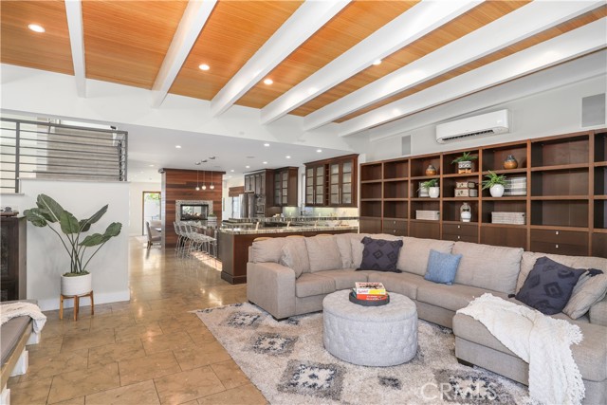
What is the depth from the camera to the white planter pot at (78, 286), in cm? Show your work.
Edges: (60, 284), (91, 284)
True size parallel to the image plane ≈ 37.6 cm
Apparent size = 91 - 60 = 31 px
Focal length ≈ 320 px
Depth = focal length * true size / apparent size = 320 * 37.6 / 31 = 388.1 cm
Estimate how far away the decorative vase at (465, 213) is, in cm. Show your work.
Edges: (465, 202), (465, 222)
True size parallel to the image plane ≈ 33.2 cm
Apparent size = 222 - 202 = 20 px
Depth = focal length * true size / apparent size = 320 * 33.2 / 20 = 531.2 cm
